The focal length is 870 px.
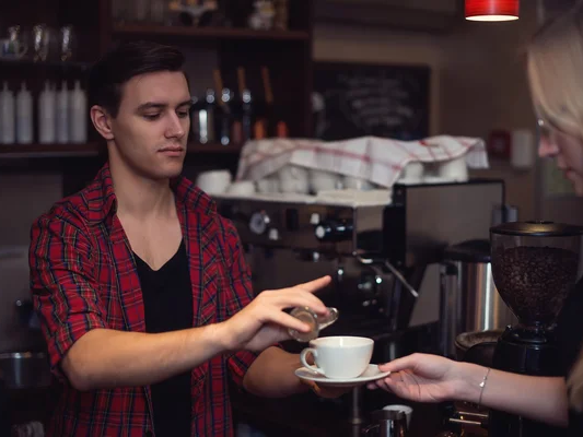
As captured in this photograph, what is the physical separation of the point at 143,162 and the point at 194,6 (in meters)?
1.66

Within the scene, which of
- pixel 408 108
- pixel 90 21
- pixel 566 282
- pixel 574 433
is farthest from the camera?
pixel 408 108

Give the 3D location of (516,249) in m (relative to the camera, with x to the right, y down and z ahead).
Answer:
(0.45, 0.06, 1.75)

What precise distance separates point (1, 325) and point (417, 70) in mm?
2819

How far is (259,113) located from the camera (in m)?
3.77

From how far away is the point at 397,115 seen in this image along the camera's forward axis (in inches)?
195

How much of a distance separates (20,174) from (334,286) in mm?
1404

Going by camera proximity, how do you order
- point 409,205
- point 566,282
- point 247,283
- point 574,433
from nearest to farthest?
point 574,433 < point 566,282 < point 247,283 < point 409,205

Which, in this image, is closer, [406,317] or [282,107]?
[406,317]

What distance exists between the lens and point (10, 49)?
302 centimetres

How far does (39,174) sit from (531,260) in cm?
231

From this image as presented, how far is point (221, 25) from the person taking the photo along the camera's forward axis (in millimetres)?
3597

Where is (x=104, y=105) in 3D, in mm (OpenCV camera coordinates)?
(-445, -270, 2076)

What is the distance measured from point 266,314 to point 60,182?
2.23 meters

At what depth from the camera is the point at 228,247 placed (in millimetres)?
2159

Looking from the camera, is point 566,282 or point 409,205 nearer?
point 566,282

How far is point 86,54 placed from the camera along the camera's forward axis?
10.6 ft

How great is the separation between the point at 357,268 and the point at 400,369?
111 centimetres

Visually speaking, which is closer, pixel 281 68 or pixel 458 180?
pixel 458 180

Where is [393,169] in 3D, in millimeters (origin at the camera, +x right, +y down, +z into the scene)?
(322, -154, 2754)

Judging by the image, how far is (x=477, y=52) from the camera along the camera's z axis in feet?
16.5

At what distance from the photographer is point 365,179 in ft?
9.21

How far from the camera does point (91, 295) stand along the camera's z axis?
178cm
